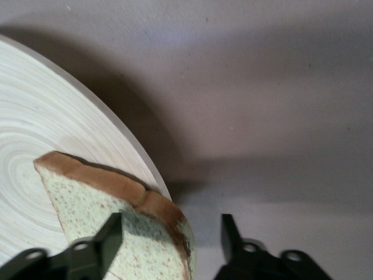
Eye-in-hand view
### Depth reading at the plate at pixel (46, 134) (millimetres)? Answer in JSON.
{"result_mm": 183}

### Of the two, the spot at (134, 64) and the spot at (308, 236), which is closest to the camera? Answer in JSON.
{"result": "spot at (134, 64)"}

### Estimate the distance from the camera to the bread at pixel (93, 198). [millimetres] Answer in JSON.
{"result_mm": 165}

### Estimate the camera's range to the spot at (103, 95). [millimetres] Answer in JSON.
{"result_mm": 178}

### Please tell me the depth of the spot at (5, 93) as seen from the camera. [millimetres] Answer in JSON.
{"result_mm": 165}

### Depth reading at the spot at (95, 210) (millimetres)? Answer in JSON.
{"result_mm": 171}

### What's the depth to the spot at (70, 50) (millimetres)? Answer in JSON.
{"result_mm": 166}

### Distance from the plate at pixel (46, 134) to the bread at pixel (93, 198) (millimetres)? Answer in JSON.
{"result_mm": 69}

